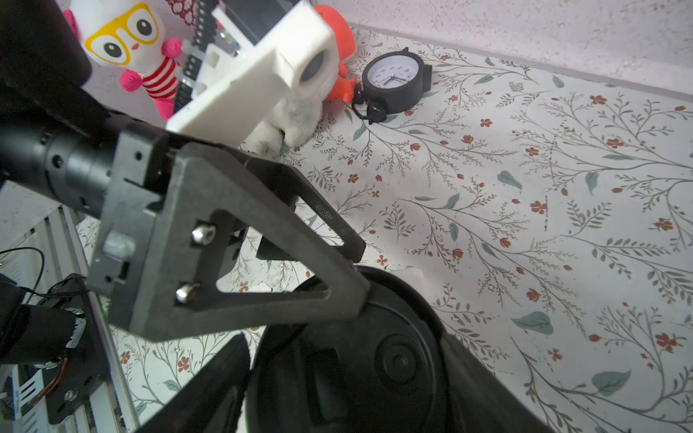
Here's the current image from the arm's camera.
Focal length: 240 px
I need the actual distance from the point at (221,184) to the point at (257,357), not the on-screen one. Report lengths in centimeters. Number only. 6.5
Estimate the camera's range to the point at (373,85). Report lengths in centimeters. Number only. 40.5
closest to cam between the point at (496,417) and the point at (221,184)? point at (496,417)
